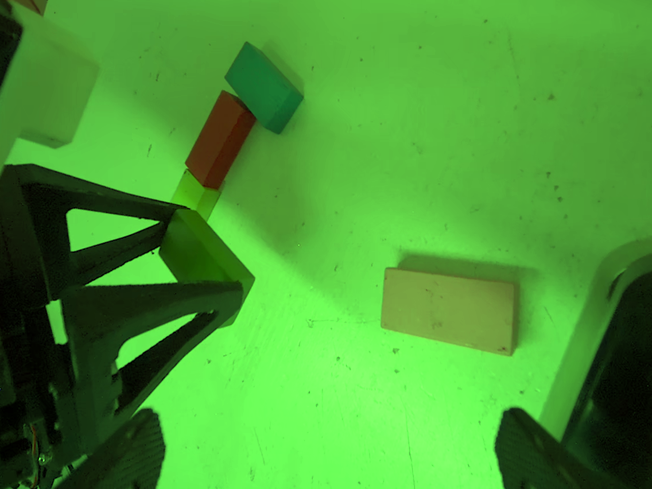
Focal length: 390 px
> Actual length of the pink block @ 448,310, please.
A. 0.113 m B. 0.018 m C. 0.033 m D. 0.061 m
D
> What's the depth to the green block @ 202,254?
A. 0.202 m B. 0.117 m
A
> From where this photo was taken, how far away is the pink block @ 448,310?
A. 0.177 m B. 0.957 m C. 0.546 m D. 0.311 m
A
